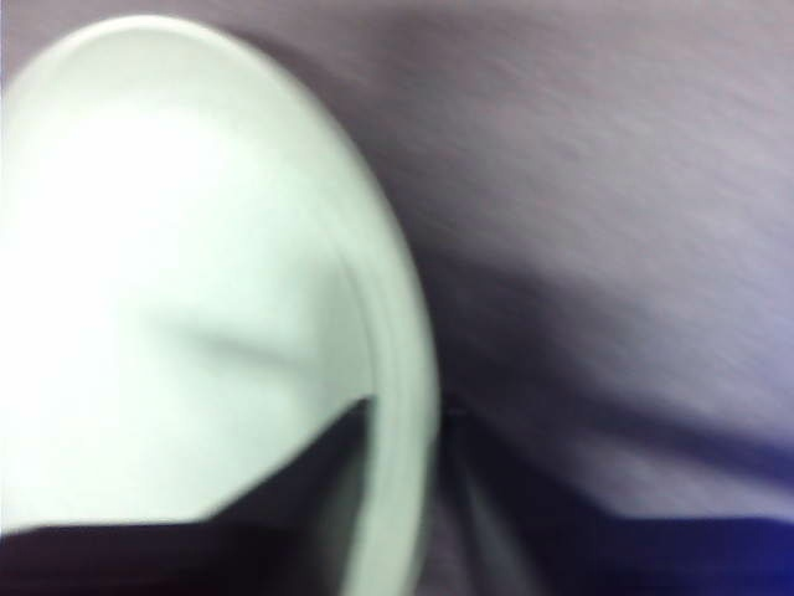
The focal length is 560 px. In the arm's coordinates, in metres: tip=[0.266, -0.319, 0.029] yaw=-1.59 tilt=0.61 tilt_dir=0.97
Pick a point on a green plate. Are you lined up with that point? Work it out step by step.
Green plate: pixel (186, 273)
Going straight down, the gripper lands at: (412, 409)
Gap right in the picture: about -0.076 m
Gap up in the picture: about 0.035 m
Picture right, in the arm's axes = (cos(yaw), sin(yaw)) = (cos(-1.59), sin(-1.59)) = (-0.019, -1.000)
Picture up, in the arm's axes = (-sin(yaw), cos(yaw)) = (1.000, -0.019)
Move = gap right * picture right + gap up * picture up = -0.076 * (-0.019, -1.000) + 0.035 * (1.000, -0.019) = (0.036, 0.075) m
Goal = tip + move = (0.266, -0.319) + (0.036, 0.075) = (0.302, -0.244) m
Distance to move = sqrt(0.036^2 + 0.075^2) = 0.083 m
Lined up (within 0.02 m)? 0.083 >= 0.02, so no
